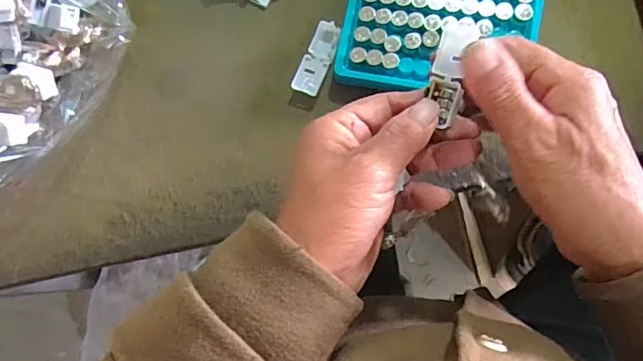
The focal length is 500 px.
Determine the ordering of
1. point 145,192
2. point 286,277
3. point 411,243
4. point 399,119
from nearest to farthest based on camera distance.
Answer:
point 286,277
point 399,119
point 145,192
point 411,243

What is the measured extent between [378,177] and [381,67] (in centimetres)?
12.8

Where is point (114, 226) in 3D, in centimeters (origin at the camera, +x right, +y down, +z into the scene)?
(-15.0, 3.3, 36.4)

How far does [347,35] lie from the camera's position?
352mm

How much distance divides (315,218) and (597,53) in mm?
244

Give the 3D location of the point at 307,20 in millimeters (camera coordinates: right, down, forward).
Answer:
(-10, -121, 379)

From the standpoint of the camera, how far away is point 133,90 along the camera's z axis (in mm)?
381

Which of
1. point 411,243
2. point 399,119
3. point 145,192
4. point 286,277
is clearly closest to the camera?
point 286,277

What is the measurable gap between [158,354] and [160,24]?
259mm

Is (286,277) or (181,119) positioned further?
(181,119)

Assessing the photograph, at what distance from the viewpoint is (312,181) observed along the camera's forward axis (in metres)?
0.25

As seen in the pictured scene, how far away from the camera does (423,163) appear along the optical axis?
0.28m

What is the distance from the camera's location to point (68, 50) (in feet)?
1.16

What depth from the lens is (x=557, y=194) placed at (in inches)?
8.84

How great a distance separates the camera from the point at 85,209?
0.37 meters

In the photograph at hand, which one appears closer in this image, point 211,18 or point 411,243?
point 211,18

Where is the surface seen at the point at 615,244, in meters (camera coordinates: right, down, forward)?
(0.127, 0.027, 0.217)

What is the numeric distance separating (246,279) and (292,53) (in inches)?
7.84

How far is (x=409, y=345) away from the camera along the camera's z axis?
252mm

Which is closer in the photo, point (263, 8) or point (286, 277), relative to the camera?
point (286, 277)

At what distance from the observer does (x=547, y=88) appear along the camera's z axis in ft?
0.79

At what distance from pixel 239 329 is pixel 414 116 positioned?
14.1 centimetres

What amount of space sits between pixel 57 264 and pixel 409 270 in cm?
74.4
